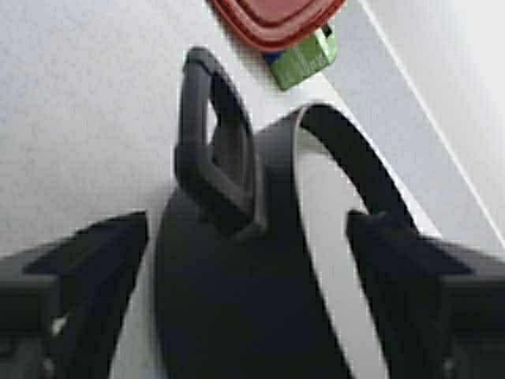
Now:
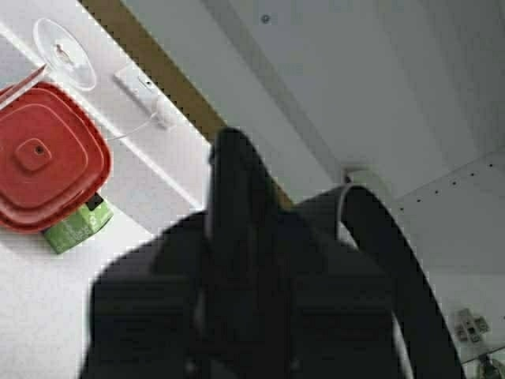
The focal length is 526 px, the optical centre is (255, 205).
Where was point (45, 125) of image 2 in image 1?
out of view
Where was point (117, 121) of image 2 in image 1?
out of view
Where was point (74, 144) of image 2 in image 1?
out of view
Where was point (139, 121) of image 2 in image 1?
out of view
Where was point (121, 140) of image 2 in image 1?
out of view
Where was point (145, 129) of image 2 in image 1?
out of view
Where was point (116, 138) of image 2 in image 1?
out of view
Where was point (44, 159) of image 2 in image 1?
out of view
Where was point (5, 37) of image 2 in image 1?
out of view
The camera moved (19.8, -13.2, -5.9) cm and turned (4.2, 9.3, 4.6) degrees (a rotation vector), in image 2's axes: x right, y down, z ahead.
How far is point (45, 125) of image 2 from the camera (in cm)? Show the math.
Same point in image 1: out of view, so can't triangulate
Depth by eye: about 60.9 cm
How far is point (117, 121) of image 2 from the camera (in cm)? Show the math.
Same point in image 1: out of view, so can't triangulate
Depth by eye: about 73.1 cm
